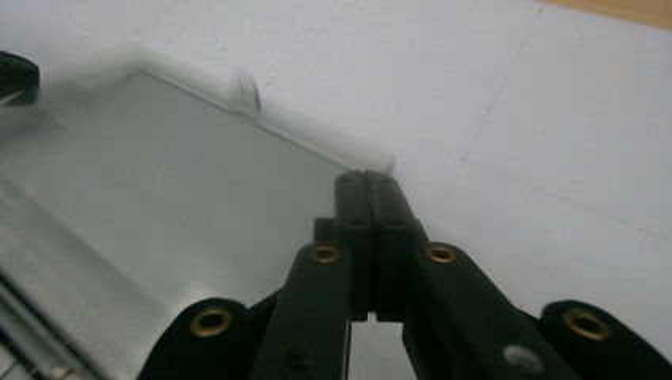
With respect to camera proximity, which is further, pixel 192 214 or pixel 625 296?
pixel 192 214

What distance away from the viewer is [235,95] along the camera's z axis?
8.00 inches

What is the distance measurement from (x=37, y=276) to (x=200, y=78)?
13.3 centimetres

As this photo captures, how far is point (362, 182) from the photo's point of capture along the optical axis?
102 mm

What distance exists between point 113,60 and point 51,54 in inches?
1.92

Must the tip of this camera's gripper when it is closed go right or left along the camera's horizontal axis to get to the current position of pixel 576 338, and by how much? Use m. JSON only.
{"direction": "right", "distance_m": 0.028}

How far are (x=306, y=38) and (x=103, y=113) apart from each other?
132 mm

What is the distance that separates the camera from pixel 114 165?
180 mm

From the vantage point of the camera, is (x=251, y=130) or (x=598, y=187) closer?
(x=598, y=187)

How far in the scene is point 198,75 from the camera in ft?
0.71

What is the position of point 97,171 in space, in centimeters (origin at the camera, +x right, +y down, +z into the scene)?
(-12.4, -0.9, 17.8)

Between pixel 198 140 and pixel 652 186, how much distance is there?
220 mm

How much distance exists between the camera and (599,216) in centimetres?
14.7

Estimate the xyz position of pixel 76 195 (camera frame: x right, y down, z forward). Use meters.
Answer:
(-0.129, 0.003, 0.171)

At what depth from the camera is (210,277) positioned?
0.14m

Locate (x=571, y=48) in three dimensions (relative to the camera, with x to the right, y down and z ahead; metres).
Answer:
(0.143, -0.086, 0.207)

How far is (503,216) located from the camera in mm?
150

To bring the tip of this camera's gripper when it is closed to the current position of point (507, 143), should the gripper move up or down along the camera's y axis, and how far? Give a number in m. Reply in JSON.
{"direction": "up", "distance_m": 0.030}

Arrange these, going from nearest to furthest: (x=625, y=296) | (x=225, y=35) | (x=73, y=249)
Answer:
(x=625, y=296) → (x=73, y=249) → (x=225, y=35)

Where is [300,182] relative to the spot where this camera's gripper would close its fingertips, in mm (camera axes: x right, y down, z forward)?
(-26, -10, 54)

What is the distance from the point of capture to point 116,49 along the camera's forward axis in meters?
0.24

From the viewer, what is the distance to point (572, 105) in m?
0.18

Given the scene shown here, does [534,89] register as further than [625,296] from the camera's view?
Yes

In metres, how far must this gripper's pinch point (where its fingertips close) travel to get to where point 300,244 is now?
0.05

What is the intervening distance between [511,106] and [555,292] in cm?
10.0

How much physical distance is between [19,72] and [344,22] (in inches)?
7.30

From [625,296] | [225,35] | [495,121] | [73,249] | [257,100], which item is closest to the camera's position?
[625,296]
